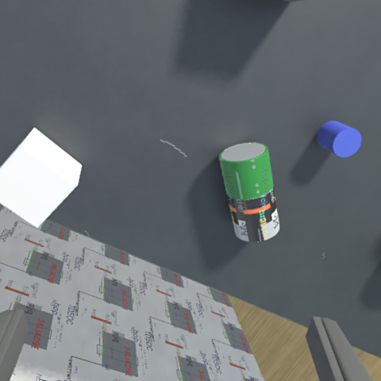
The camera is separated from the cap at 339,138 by 20.5 cm.
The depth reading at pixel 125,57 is 18.4 cm.
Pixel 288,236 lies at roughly 24.7 cm from the camera.
